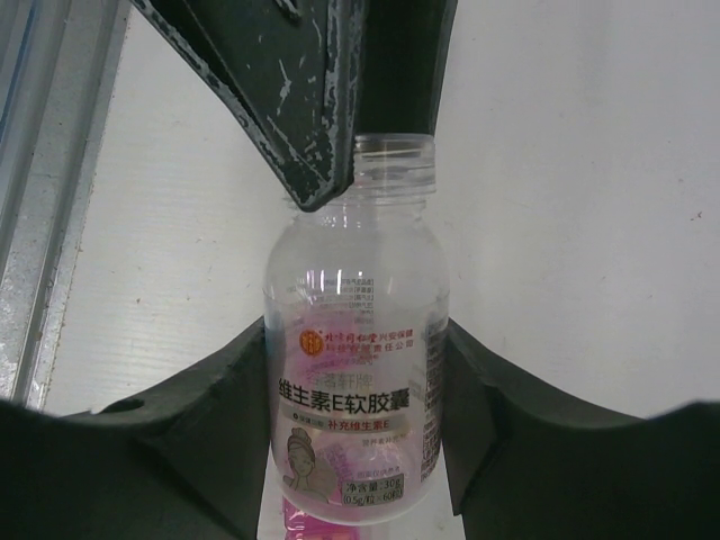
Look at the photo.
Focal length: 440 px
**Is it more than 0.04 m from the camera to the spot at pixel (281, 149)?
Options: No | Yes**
Yes

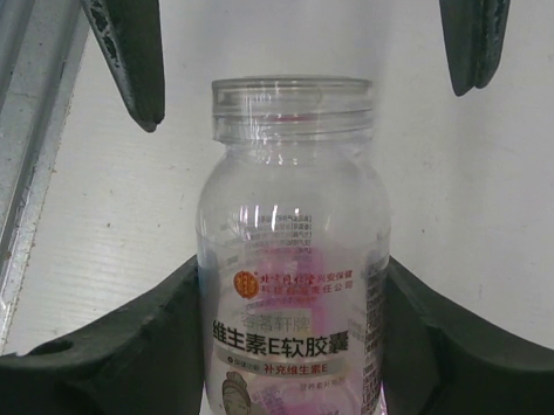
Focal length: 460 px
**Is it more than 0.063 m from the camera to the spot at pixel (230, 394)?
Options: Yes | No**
Yes

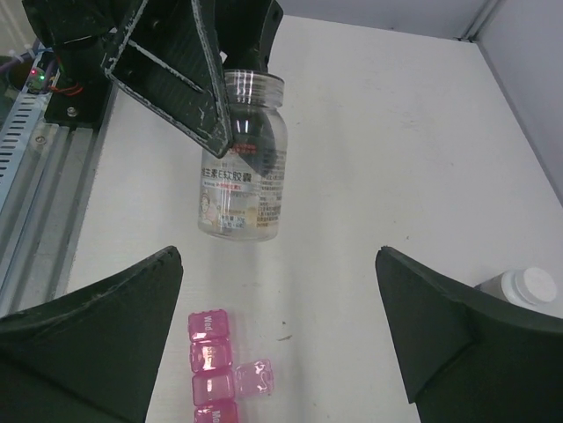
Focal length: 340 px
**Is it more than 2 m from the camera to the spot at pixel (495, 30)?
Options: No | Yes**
No

